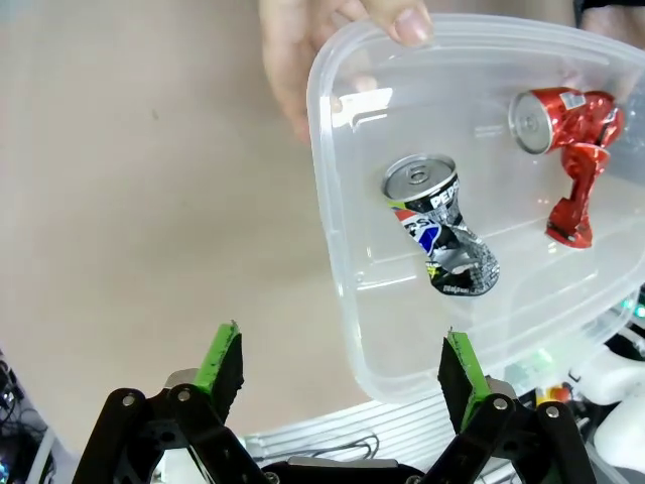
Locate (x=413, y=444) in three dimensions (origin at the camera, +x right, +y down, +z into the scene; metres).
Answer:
(0.223, 0.481, 0.787)

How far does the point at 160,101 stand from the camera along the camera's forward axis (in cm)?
31.3

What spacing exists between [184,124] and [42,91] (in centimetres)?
16.9

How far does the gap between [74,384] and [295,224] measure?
370mm

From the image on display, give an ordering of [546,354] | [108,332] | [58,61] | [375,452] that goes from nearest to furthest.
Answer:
[58,61] → [108,332] → [546,354] → [375,452]

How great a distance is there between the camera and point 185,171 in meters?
0.342

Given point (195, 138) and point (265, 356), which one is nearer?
point (195, 138)

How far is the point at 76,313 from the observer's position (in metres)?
0.358

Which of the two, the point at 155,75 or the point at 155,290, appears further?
the point at 155,290

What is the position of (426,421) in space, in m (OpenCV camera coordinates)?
(0.245, 0.409, 0.767)

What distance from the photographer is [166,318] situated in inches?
15.27

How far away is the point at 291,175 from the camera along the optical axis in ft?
1.208

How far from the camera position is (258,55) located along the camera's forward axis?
320 millimetres

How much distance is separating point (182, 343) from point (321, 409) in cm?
21.7

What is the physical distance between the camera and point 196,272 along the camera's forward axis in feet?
1.242

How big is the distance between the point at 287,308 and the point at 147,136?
0.243 metres

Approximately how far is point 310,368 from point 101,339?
268 mm

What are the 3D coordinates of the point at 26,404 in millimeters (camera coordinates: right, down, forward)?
(-1485, 790, 1270)

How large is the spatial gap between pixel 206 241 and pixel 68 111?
20.6cm

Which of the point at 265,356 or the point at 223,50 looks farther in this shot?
the point at 265,356

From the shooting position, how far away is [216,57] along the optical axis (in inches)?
12.27

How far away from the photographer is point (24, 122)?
0.910 ft

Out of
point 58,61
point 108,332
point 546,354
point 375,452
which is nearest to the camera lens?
point 58,61
